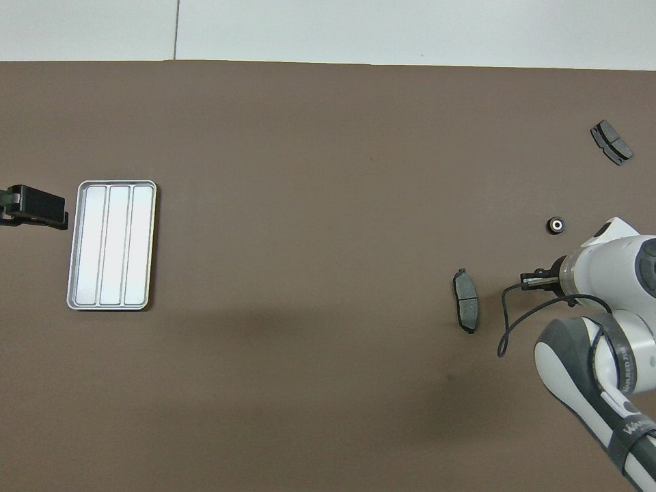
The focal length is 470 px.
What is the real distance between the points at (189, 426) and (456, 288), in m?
0.536
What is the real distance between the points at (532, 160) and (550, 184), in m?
0.056
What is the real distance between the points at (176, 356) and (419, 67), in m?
0.719
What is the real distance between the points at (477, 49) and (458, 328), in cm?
55.4
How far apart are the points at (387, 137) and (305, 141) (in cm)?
16.0
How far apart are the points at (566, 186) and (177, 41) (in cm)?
82.0
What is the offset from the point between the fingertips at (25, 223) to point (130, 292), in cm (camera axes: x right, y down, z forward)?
-3.4, 11.1, 30.7
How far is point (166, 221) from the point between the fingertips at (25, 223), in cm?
33.5
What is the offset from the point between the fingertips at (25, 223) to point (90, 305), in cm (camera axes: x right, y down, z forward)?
-10.4, 13.5, 30.3
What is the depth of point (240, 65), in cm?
92.7
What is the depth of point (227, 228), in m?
0.886
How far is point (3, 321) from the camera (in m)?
0.850
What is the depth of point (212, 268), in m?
0.868
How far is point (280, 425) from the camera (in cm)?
83.6
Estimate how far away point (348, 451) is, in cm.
82.8
